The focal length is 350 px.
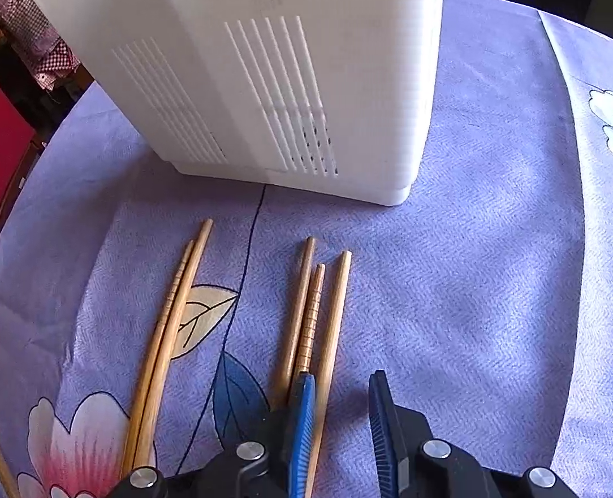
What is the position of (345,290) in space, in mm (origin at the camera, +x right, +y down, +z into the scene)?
(16, 17, 141)

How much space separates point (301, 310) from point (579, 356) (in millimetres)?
122

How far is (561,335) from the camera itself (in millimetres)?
113

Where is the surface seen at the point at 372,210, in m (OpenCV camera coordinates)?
(0.030, -0.018, 0.155)

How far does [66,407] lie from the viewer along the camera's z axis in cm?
14.6

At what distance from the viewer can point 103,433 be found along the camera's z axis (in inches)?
5.36

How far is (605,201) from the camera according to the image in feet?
0.44

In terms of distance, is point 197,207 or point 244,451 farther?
point 197,207

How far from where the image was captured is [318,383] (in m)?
0.12

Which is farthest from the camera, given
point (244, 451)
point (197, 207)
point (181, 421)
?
point (197, 207)

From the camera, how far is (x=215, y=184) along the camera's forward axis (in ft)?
0.60

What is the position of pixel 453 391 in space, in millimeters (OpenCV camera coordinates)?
(56, 53, 115)

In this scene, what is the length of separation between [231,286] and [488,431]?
4.93 inches

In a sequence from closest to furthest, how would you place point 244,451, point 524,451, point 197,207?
point 244,451 → point 524,451 → point 197,207

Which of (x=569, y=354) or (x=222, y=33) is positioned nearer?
(x=222, y=33)

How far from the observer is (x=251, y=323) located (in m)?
0.14

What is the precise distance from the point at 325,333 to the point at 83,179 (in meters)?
0.22

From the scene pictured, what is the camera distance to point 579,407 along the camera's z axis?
98 mm

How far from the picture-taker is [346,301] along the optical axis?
141 millimetres

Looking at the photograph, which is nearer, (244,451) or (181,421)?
(244,451)

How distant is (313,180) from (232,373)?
9.0 centimetres

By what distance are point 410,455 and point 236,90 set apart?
0.12m

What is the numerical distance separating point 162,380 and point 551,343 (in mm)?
170
